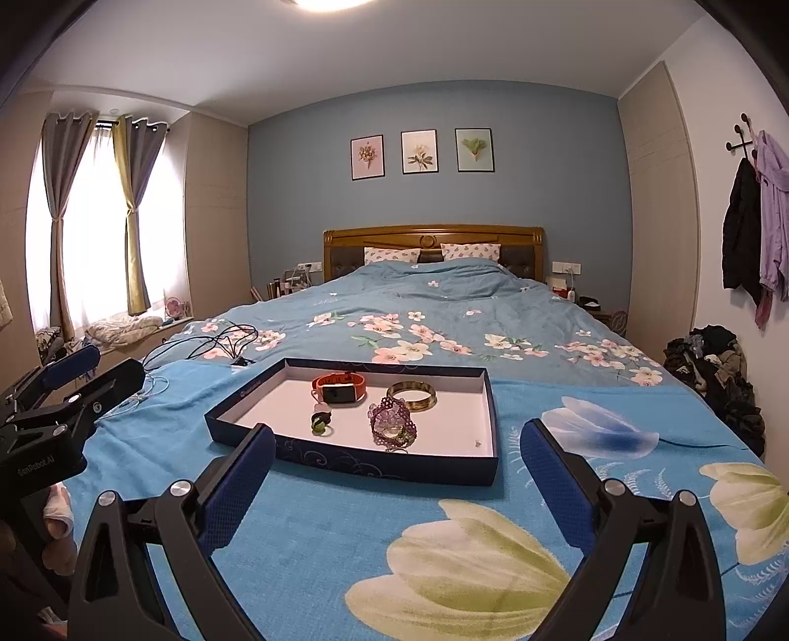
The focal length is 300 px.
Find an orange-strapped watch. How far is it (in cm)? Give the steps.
Position in the image: (340, 388)
Edge pixels: (312, 389), (365, 387)
Apparent size = sqrt((365 - 312)^2 + (389 - 387)^2) = 53 px
Real size: about 6.7 cm
Distance = focal length * real size / apparent size = 300 * 6.7 / 53 = 37.9 cm
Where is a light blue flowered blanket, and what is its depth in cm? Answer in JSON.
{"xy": [535, 323], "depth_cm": 104.5}
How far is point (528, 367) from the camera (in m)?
0.643
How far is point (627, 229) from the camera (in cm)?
184.1
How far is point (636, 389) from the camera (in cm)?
34.4
